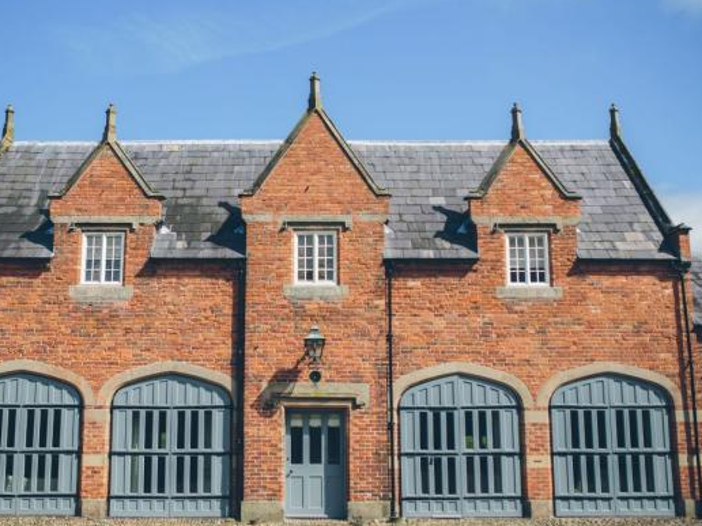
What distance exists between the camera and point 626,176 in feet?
72.5

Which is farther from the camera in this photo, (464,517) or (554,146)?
(554,146)

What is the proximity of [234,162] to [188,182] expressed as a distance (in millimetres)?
1558

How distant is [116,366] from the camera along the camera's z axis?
18134 millimetres

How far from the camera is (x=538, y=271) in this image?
1943cm

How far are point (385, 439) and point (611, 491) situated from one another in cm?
562

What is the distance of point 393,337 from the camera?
1856 cm

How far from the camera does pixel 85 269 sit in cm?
1874

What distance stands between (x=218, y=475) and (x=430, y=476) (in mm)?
5106

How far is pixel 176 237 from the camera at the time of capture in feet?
62.8

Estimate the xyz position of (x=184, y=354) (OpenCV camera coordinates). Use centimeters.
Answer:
(-409, 224, 1828)

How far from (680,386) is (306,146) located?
1106 centimetres

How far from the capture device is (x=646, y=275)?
19.5 meters

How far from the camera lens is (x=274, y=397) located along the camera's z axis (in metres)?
17.9

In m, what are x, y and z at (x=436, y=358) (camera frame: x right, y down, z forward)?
(2.07, 2.32, 18.58)

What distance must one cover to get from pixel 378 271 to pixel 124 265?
6404 mm

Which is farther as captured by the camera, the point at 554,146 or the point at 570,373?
the point at 554,146

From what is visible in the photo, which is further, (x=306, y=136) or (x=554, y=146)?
(x=554, y=146)

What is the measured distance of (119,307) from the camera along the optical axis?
1838 cm

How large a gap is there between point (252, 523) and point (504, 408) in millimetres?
6636

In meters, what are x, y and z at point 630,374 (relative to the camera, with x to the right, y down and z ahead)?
(6.86, 2.74, 19.00)
